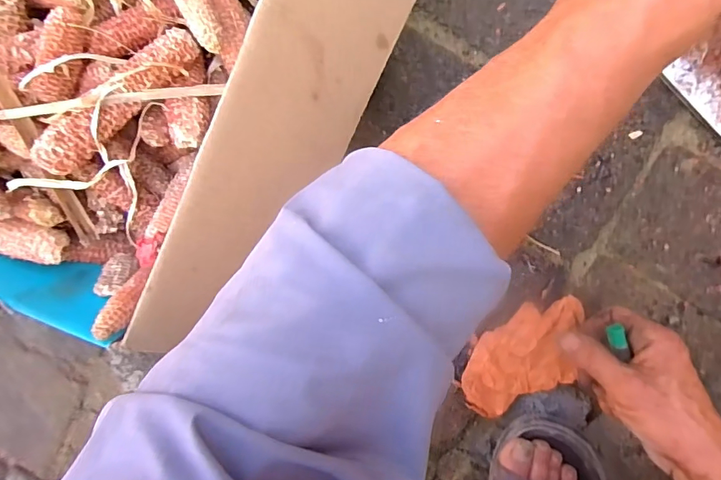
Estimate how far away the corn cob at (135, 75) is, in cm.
32.8
